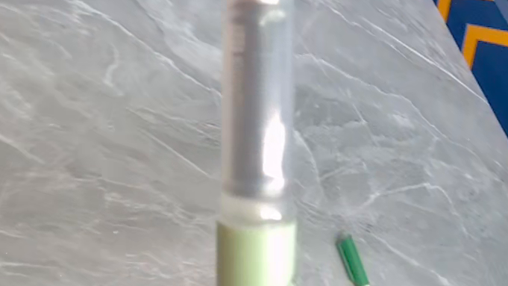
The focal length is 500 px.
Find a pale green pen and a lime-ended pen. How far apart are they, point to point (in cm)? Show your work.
Pale green pen: at (256, 205), depth ≈ 7.1 cm
Lime-ended pen: at (345, 243), depth ≈ 43.2 cm
Difference in the image plane ≈ 10.5 cm
Depth difference = 43.2 - 7.1 = 36.1 cm
Total distance = √(difference in the image plane² + depth difference²) = √(10.5² + 36.1²) = 37.6 cm
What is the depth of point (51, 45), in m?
0.371
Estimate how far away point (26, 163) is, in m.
0.324
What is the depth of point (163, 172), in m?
0.375
